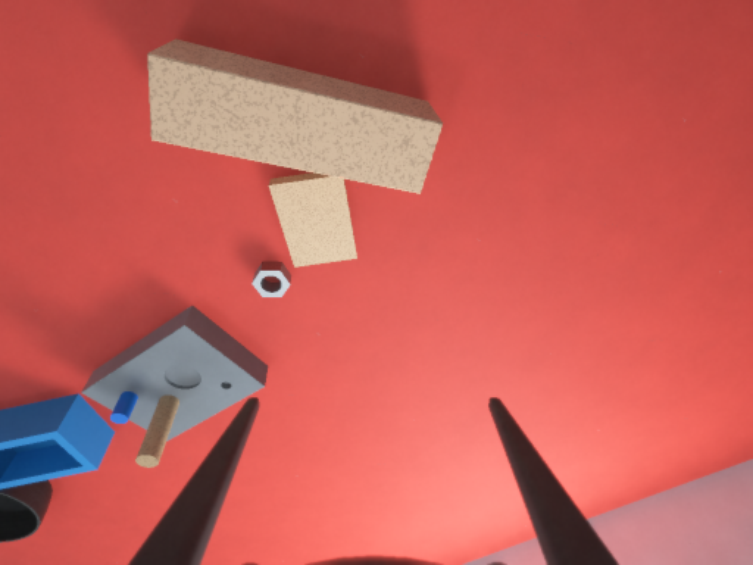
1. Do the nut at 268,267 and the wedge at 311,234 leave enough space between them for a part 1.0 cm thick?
no
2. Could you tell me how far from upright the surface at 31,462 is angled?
about 0°
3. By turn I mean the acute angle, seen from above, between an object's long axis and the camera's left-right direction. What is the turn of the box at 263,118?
about 14°
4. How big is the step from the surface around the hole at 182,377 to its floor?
about 0.3 cm
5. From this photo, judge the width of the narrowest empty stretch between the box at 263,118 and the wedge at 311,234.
about 1.3 cm
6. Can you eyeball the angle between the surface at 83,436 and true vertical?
about 0°
